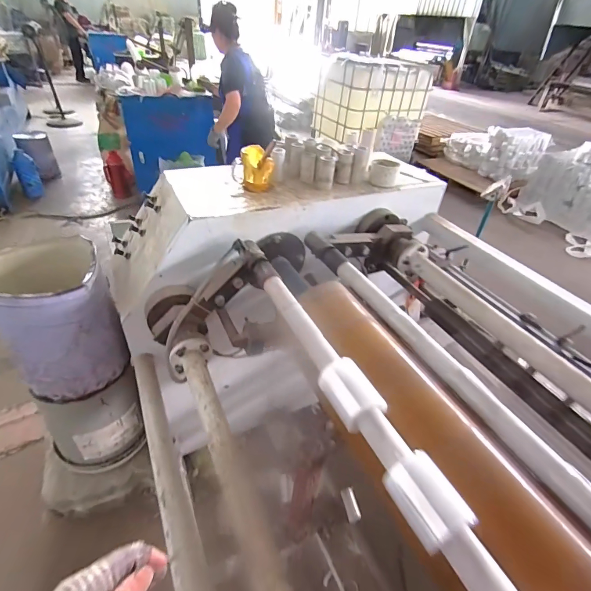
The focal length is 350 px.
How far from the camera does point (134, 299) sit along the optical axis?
0.850 metres

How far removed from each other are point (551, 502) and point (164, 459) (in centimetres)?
66.0

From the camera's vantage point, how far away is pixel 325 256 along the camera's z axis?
83.4 cm

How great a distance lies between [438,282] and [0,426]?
1.651m

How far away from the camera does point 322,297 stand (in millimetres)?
722

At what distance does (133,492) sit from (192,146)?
2.157m

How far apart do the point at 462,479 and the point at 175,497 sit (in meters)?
0.512

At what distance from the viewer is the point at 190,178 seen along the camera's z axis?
0.961 metres

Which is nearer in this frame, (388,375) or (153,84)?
(388,375)

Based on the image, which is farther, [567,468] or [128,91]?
[128,91]

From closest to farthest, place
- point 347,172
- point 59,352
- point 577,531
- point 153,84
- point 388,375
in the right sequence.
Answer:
1. point 577,531
2. point 388,375
3. point 59,352
4. point 347,172
5. point 153,84

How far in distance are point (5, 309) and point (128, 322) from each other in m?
0.249

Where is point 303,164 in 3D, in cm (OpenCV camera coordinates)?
(2.1, -36.4, 97.1)

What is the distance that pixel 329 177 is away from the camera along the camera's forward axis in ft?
3.063

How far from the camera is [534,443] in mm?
476

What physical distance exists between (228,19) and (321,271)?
1861 millimetres

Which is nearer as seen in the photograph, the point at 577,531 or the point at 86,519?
the point at 577,531

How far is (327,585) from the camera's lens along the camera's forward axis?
1047 mm

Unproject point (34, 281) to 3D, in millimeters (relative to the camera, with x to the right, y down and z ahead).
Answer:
(-719, -39, 965)

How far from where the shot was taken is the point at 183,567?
1.948 feet

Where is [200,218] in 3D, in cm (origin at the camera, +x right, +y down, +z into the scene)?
(-21.5, -17.3, 78.9)

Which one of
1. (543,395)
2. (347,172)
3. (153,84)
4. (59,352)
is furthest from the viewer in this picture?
(153,84)

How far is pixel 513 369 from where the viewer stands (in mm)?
786
